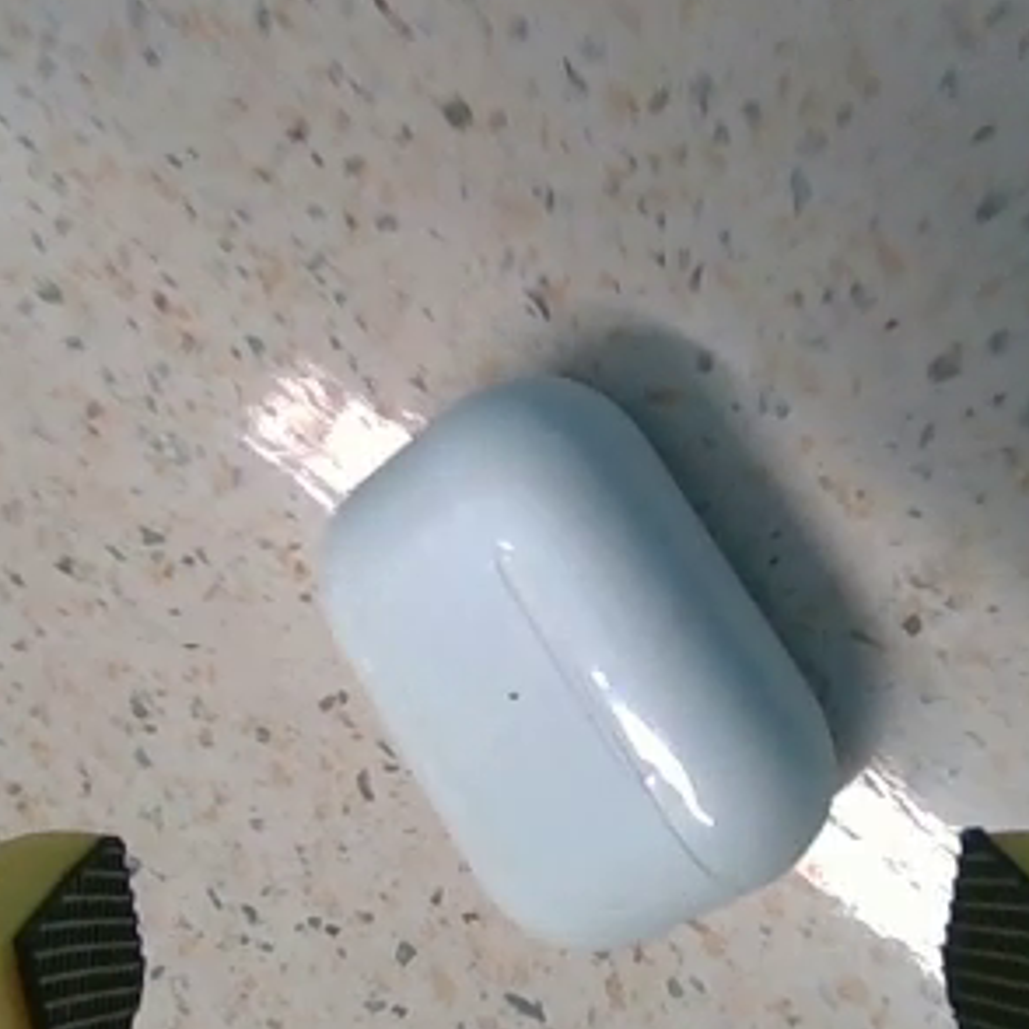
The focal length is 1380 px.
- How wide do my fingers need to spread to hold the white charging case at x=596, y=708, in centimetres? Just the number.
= 4.2
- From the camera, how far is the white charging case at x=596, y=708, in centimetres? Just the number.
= 13.7
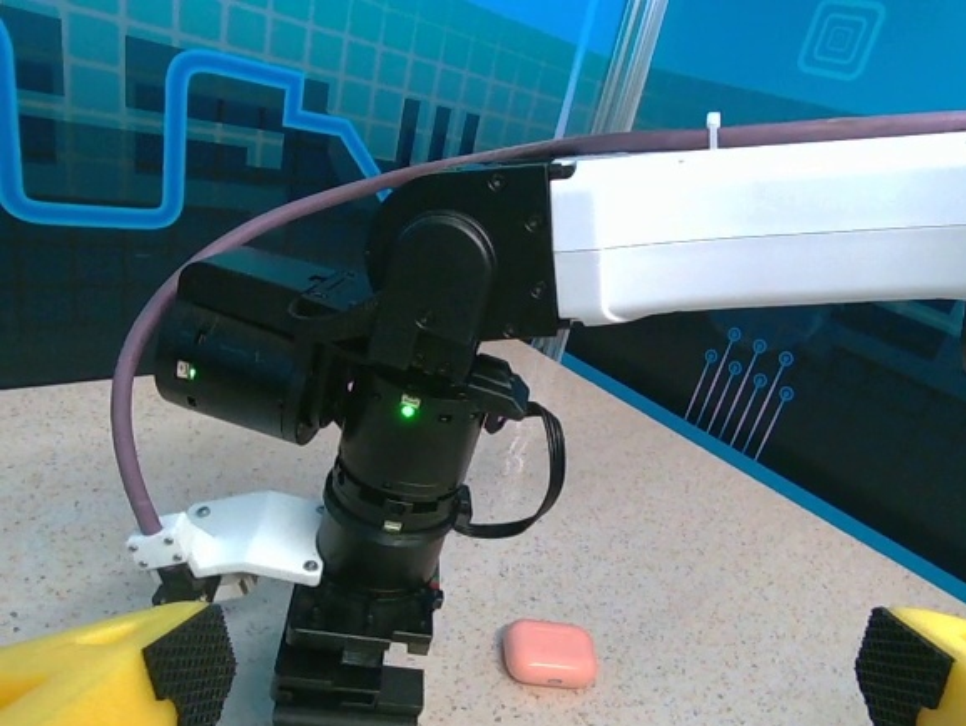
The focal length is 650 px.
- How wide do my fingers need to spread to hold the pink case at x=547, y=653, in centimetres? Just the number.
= 3.9
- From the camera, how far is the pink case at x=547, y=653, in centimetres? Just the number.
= 40.6
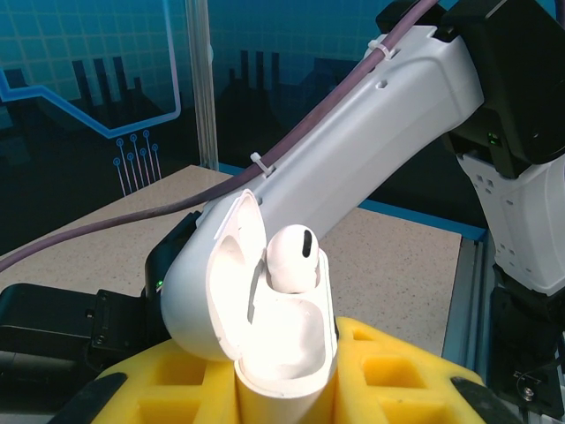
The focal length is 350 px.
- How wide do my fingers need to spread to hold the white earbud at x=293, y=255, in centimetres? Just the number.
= 1.4
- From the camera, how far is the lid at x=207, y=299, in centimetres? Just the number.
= 5.8
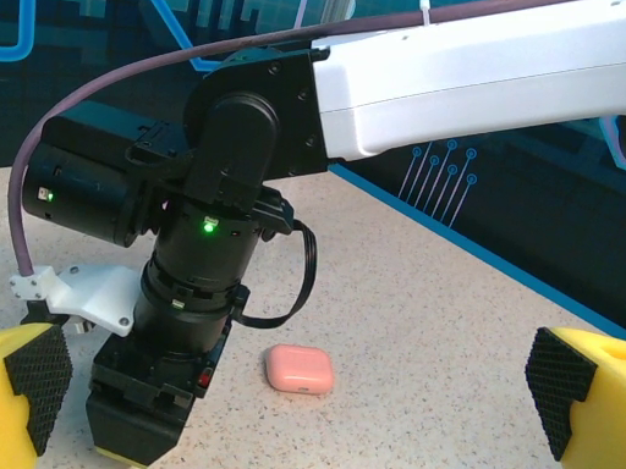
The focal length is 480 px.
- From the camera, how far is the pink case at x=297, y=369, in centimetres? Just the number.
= 40.8
